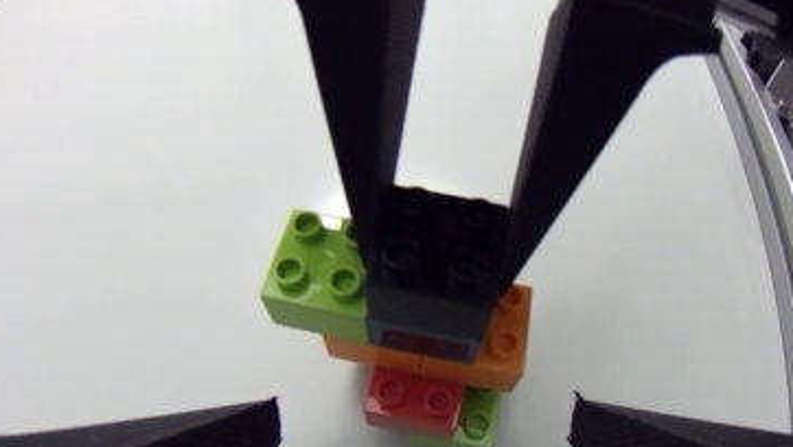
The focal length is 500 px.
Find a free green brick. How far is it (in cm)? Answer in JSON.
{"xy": [316, 279], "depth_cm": 13.8}
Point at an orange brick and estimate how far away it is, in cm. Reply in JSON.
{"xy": [496, 371], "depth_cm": 14.8}
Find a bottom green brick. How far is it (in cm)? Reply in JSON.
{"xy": [472, 443], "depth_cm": 17.5}
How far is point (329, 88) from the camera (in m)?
0.098
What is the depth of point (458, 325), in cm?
12.2
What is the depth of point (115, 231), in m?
0.244
